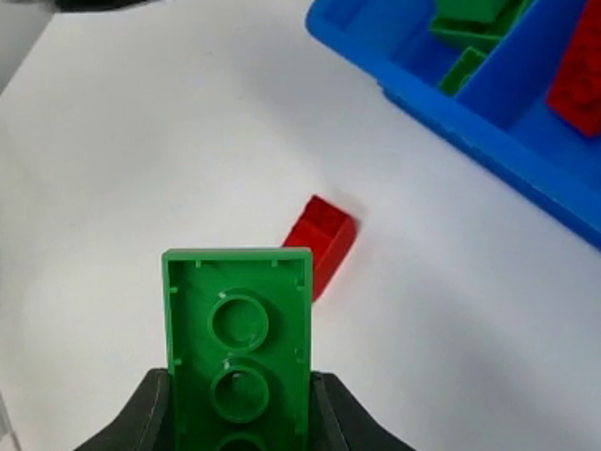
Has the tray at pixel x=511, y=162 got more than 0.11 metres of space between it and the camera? Yes.
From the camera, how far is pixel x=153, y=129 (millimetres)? 525 millimetres.
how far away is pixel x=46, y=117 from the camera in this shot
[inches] 24.5 inches.
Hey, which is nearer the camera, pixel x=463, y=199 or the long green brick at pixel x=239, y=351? The long green brick at pixel x=239, y=351.
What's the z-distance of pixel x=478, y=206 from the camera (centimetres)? 35.3 centimetres.
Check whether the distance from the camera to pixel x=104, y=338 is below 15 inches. No.
